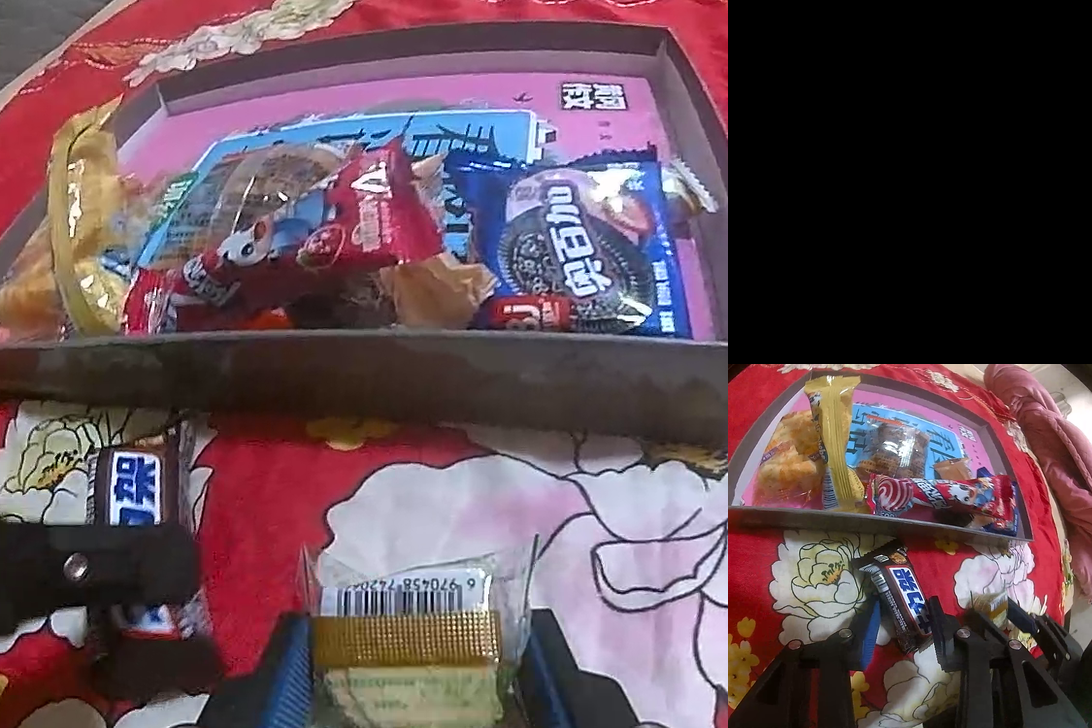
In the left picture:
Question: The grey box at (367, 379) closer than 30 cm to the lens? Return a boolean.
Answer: true

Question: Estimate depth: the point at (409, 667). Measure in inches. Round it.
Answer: 4

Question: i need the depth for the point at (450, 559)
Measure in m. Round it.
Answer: 0.13

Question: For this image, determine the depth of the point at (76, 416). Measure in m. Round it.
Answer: 0.20

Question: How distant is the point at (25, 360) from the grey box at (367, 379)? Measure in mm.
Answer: 126

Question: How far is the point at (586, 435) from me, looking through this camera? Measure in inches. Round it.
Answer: 6

